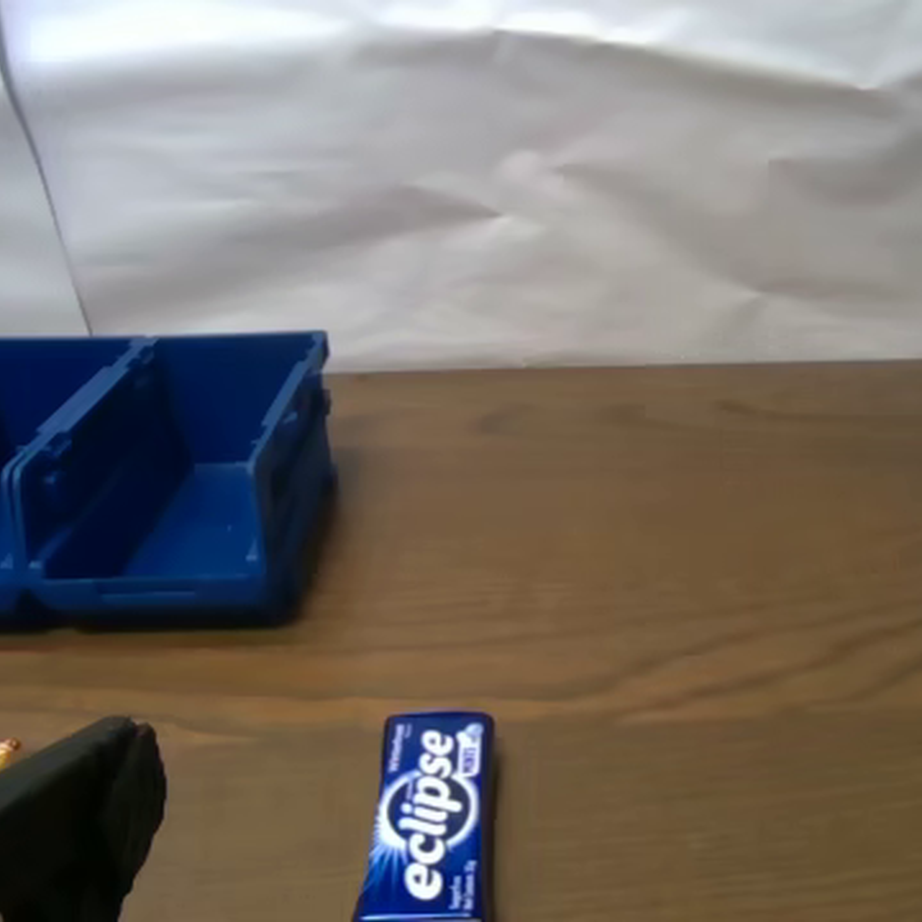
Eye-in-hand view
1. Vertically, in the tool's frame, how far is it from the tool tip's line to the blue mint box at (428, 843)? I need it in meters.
down 0.145
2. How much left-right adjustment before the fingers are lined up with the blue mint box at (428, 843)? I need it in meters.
left 0.041
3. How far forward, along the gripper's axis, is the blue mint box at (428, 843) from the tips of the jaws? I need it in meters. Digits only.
0.095
